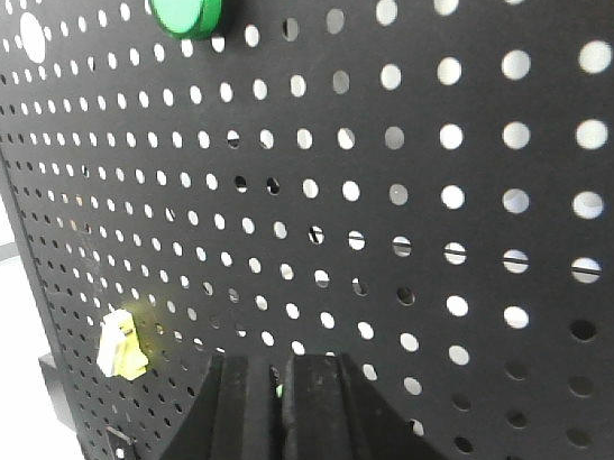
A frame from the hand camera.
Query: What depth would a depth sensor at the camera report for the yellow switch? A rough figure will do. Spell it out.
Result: twenty-nine centimetres
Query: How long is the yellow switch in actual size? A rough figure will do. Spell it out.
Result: four centimetres
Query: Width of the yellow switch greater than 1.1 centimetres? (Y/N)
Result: Y
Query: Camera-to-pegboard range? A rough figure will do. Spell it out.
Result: sixteen centimetres
